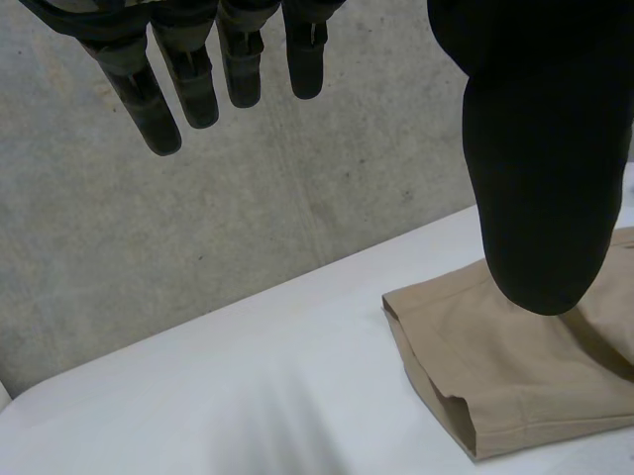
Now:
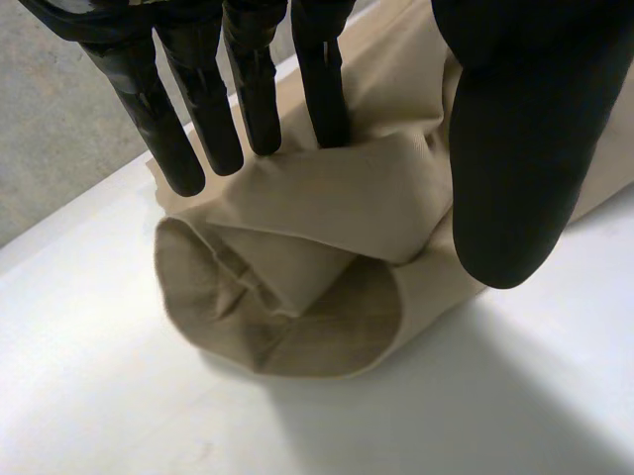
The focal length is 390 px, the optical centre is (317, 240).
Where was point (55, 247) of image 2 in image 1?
[90, 408]
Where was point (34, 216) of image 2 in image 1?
[77, 359]
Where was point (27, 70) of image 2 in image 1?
[122, 244]
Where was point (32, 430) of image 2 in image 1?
out of view
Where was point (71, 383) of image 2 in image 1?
out of view
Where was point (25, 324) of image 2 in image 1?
out of view
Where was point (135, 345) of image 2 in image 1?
out of view
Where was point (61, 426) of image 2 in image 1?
out of view
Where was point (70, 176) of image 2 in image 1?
[122, 330]
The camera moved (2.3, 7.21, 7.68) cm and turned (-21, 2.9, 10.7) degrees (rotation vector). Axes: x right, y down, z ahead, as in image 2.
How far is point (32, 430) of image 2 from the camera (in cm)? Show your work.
Same point in image 1: out of view, so can't triangulate
Estimated depth ~ 24.9 cm
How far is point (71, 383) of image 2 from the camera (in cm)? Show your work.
Same point in image 1: out of view, so can't triangulate
Estimated depth ~ 26.5 cm
